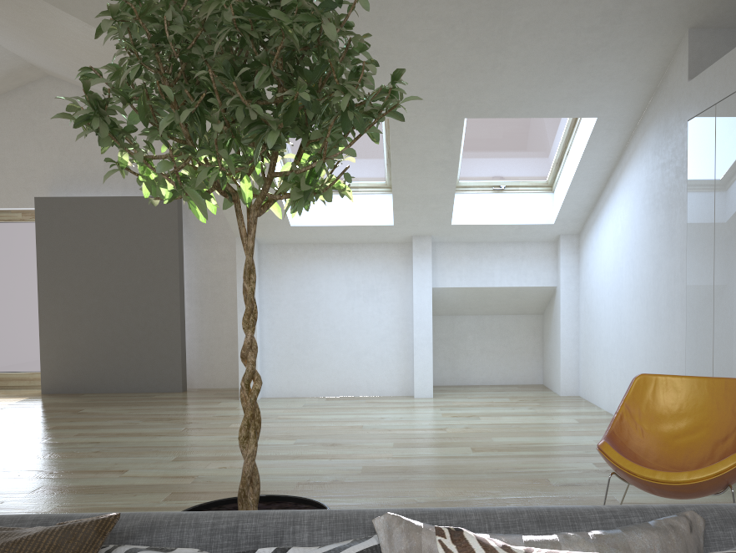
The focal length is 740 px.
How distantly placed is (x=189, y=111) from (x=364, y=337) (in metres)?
6.46

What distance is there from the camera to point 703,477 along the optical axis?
2.78 metres

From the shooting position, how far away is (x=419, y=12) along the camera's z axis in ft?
15.9

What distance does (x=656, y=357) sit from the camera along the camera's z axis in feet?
17.8

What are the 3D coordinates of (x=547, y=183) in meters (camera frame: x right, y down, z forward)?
(1.83, -0.95, 7.51)

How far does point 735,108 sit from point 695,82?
669mm

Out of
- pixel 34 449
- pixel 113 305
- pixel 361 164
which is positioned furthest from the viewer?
pixel 113 305

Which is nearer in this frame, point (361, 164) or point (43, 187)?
point (361, 164)

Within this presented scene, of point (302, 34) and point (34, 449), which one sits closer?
point (302, 34)

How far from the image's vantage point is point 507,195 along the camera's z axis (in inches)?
298

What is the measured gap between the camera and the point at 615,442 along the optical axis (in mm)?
3261

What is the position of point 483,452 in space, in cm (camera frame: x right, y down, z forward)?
(81, 123, 507)

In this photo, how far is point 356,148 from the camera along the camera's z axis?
703 cm

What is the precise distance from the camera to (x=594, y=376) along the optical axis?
7114mm

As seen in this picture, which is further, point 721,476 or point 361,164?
point 361,164

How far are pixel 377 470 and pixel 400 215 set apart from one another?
3.35 m

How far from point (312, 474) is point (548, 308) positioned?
4.61 m

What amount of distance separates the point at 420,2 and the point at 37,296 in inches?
258

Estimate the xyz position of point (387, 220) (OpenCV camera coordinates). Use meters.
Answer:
(0.21, -0.56, 7.62)

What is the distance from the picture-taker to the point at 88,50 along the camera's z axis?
612 centimetres

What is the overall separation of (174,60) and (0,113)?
8.50 metres

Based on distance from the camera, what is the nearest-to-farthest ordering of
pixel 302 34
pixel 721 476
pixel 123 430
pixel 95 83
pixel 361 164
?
pixel 302 34 < pixel 95 83 < pixel 721 476 < pixel 123 430 < pixel 361 164

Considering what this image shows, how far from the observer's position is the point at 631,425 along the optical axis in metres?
3.37
